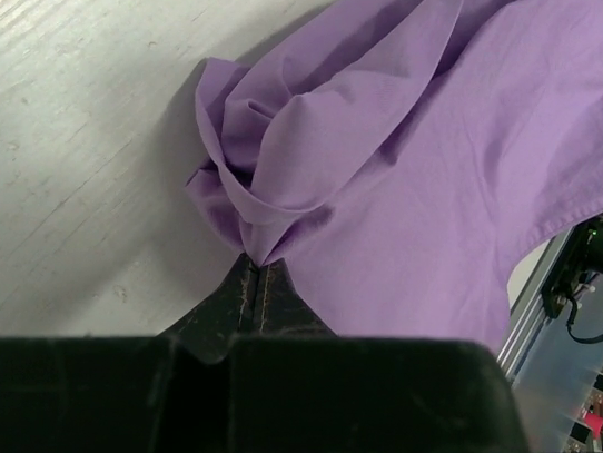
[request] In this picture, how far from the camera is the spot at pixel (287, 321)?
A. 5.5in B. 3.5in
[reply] B.
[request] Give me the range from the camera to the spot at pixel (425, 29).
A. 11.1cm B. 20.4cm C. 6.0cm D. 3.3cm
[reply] B.
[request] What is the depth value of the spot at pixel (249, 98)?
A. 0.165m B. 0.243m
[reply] A.
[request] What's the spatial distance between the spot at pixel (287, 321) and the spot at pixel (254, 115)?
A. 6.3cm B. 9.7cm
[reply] B.
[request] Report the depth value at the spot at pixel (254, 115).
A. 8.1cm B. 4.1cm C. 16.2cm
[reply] C.
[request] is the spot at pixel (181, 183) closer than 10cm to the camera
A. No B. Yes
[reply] A.
